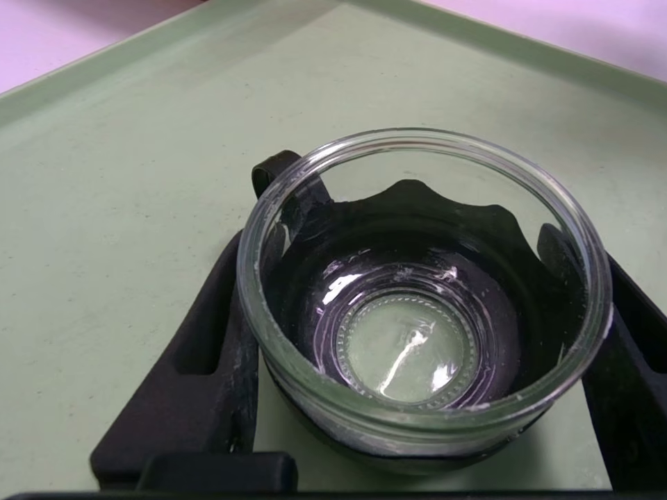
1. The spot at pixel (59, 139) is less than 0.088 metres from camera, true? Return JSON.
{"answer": false}
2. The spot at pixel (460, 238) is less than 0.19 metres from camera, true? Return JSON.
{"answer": true}
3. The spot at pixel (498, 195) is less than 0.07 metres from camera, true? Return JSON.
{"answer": false}
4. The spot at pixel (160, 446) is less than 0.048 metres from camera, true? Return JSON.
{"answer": false}
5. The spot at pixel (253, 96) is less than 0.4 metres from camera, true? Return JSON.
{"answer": true}
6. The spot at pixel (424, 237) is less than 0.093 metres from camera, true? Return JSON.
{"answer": false}
